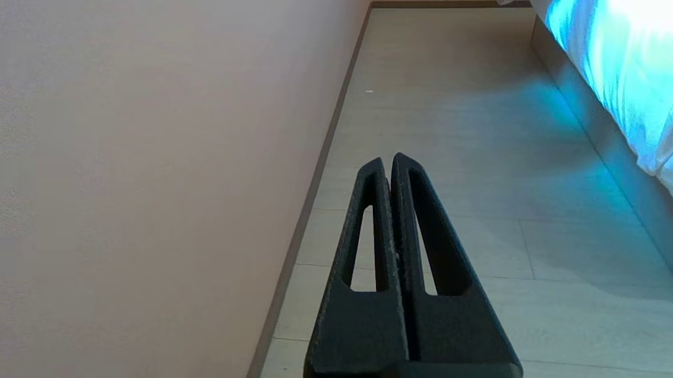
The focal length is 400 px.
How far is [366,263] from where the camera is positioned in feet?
3.143

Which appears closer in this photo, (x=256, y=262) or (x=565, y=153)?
(x=256, y=262)

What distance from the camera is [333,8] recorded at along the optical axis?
134.7cm

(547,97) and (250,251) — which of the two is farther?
(547,97)

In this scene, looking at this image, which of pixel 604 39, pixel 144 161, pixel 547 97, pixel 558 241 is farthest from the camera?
pixel 547 97

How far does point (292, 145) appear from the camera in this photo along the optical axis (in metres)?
0.957

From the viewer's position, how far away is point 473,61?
1833 mm

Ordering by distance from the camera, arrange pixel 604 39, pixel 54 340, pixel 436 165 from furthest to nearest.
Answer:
pixel 436 165 → pixel 604 39 → pixel 54 340

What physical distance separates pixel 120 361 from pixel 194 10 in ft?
1.313

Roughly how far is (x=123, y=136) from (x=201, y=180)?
0.525 ft

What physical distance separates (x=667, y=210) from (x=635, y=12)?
443 mm

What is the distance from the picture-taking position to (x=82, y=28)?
13.03 inches

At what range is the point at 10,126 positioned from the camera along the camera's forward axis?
274 millimetres

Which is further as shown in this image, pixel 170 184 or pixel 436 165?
pixel 436 165

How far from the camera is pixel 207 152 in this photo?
1.803 feet

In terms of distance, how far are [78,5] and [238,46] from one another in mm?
318

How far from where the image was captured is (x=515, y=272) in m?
0.903

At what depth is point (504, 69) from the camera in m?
1.752

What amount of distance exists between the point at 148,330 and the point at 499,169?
1.053 m

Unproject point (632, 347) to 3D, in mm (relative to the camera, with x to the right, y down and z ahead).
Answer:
(571, 306, 745)

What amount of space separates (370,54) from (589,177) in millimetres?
1182

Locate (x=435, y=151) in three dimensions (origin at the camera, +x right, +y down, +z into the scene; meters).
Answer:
(0.324, -0.123, 1.296)

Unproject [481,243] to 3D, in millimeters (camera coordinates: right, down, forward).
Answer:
(361, 134, 980)
